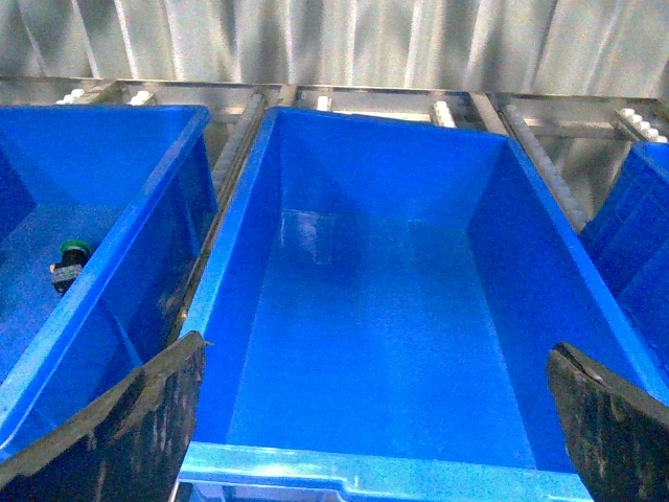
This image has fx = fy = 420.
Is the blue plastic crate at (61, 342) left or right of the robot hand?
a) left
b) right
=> a
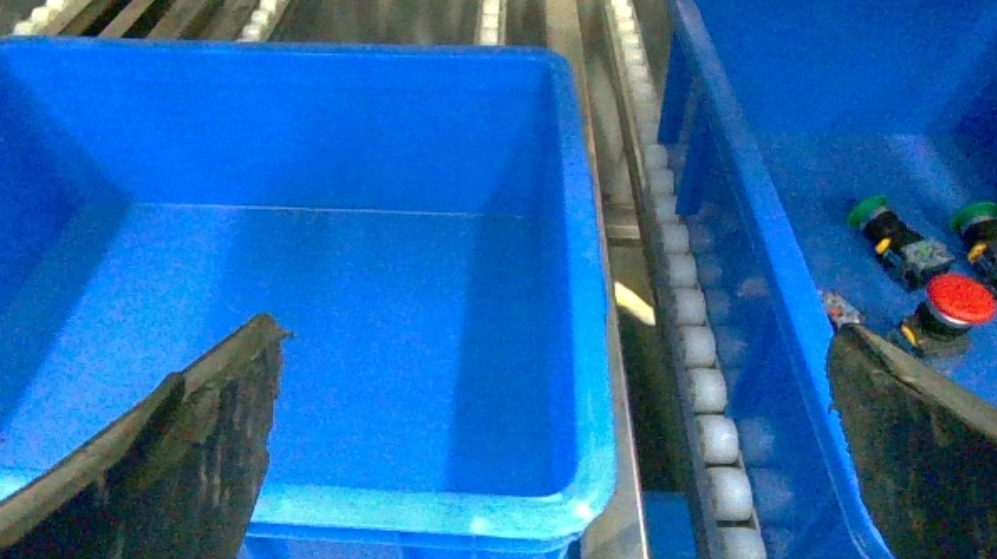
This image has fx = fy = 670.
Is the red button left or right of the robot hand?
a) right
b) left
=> a
